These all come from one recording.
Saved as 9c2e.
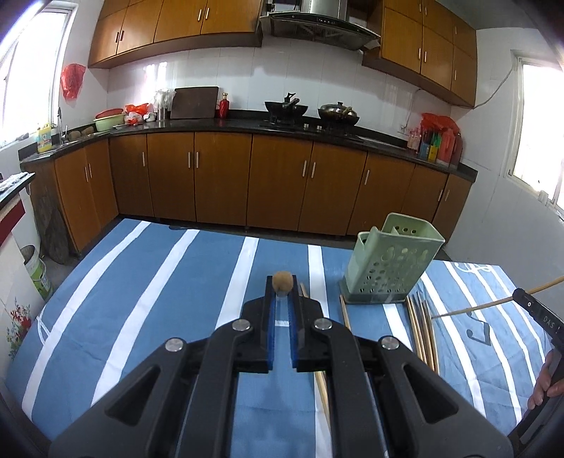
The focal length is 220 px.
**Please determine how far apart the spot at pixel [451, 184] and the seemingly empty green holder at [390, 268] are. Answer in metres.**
1.74m

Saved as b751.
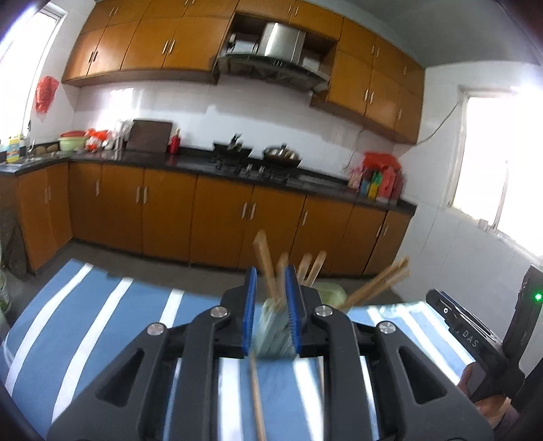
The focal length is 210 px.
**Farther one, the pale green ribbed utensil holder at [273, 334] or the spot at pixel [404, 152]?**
the spot at pixel [404, 152]

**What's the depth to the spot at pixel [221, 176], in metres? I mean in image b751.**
1.31m

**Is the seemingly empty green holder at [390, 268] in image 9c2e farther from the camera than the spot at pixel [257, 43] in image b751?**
no

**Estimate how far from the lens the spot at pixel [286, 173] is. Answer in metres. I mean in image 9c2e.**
1.38m

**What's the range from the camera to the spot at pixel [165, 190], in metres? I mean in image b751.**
1.26m

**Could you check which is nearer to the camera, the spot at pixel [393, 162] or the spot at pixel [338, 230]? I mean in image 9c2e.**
the spot at pixel [393, 162]

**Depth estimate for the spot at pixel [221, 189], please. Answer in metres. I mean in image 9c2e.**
1.43m

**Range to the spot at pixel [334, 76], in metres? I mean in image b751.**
1.35m

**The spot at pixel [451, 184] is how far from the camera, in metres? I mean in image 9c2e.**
1.39m

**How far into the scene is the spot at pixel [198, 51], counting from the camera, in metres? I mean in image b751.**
1.10m

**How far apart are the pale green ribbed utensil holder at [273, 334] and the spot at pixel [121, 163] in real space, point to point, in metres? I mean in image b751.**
1.45m

